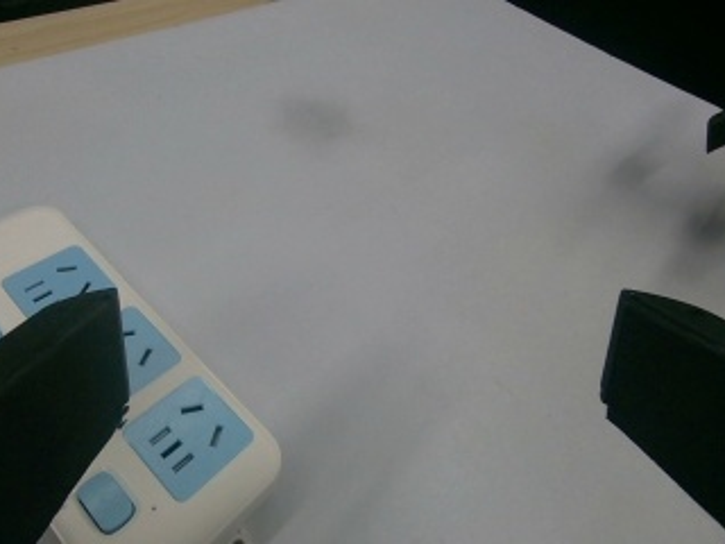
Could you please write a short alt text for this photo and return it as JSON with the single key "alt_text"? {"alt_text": "View between two dark gripper fingers over a pale grey surface, with a white and blue power strip at the lower left."}
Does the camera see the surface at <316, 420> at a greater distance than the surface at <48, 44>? No
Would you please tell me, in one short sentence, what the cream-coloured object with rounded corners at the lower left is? It is a power strip.
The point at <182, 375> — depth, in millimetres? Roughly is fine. Approx. 184 mm
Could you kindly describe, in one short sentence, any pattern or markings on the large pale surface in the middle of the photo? The surface is mostly plain pale grey, with soft, blurry darker patches.
